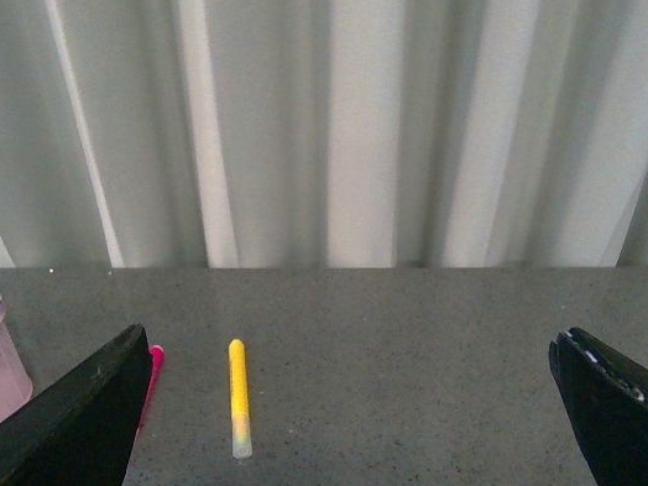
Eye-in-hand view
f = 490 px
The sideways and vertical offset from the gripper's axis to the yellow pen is 7.1 cm to the left and 28.6 cm down.
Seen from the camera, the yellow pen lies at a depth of 46.9 cm.
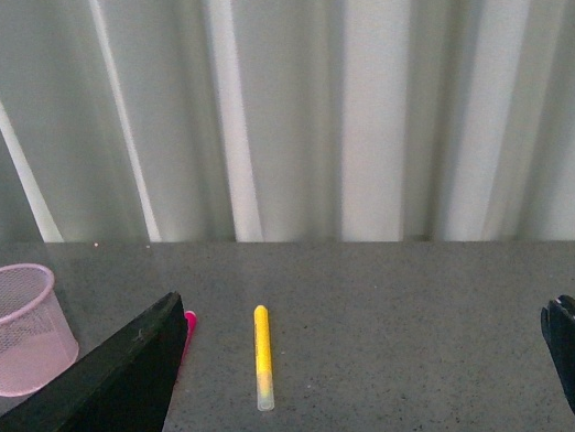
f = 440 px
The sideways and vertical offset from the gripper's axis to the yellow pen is 6.8 cm to the left and 28.6 cm down.
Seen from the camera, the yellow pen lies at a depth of 44.4 cm.
